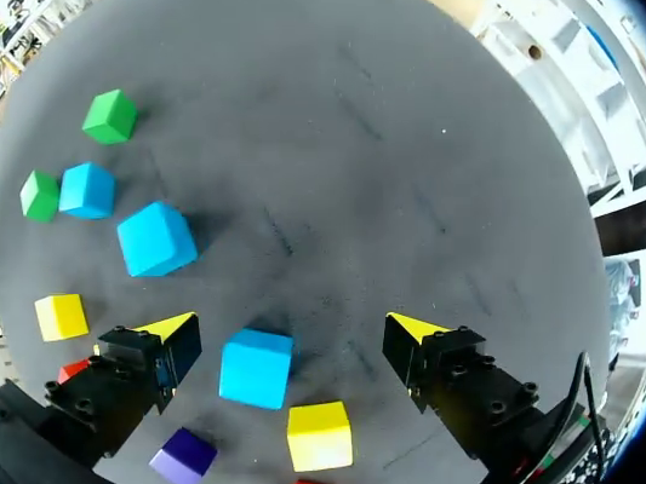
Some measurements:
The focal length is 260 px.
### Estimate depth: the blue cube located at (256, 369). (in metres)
approximately 0.099 metres

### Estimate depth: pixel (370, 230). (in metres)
approximately 0.141 metres

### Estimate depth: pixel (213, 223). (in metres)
approximately 0.135 metres

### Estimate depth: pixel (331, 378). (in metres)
approximately 0.129 metres

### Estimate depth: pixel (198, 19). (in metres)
approximately 0.156 metres

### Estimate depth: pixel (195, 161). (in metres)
approximately 0.139 metres

